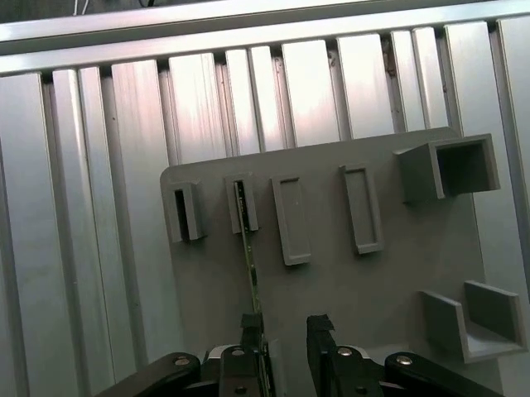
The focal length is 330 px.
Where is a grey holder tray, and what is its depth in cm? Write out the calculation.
Location: (325, 203)
Opposite edges: (173, 269), (481, 258)
Apparent size = √((481 − 173)² + (269 − 258)²) = 308 px
Real size ≈ 20.7 cm
Depth = focal length × real size / apparent size = 330 × 20.7 / 308 = 22.2 cm
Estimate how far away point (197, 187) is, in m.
0.212
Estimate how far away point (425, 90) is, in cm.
23.2
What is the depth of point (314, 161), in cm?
21.8
